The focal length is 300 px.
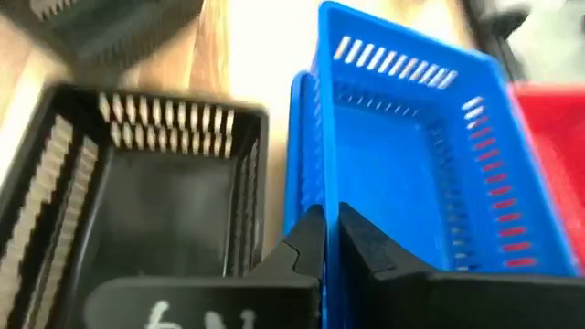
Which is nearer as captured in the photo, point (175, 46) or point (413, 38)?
point (413, 38)

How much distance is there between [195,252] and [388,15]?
14.63 inches

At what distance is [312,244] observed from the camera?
0.238 ft

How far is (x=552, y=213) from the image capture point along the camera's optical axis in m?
0.138

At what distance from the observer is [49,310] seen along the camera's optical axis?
0.540 ft

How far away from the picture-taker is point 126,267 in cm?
18.8

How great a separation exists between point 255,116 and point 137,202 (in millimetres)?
104

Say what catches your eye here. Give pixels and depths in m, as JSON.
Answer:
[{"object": "black basket", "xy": [156, 193], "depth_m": 0.208}, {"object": "blue basket", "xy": [411, 174], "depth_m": 0.201}]

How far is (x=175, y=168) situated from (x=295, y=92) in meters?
0.110

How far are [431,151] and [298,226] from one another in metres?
0.162

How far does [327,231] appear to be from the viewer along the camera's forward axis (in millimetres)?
92

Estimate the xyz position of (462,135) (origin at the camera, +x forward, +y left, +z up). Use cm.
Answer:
(19.2, -10.9, 2.0)

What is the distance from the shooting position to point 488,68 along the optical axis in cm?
17.9

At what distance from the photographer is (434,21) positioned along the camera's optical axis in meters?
0.405

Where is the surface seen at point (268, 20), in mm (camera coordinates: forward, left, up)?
(333, 30, 164)

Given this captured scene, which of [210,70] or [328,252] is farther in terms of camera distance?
[210,70]

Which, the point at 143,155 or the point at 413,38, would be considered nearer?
the point at 413,38

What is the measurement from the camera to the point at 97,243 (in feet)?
0.628
